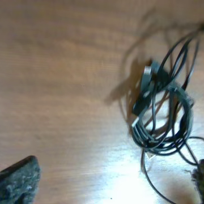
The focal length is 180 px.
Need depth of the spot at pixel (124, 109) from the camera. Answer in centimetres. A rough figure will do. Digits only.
24
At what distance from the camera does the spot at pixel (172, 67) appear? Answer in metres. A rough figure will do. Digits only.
0.24
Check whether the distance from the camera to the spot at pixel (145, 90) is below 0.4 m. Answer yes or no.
yes
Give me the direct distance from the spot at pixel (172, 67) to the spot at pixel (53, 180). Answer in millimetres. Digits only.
221
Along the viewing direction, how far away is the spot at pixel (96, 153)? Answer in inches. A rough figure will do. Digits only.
10
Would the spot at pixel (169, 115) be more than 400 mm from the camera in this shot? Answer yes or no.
no
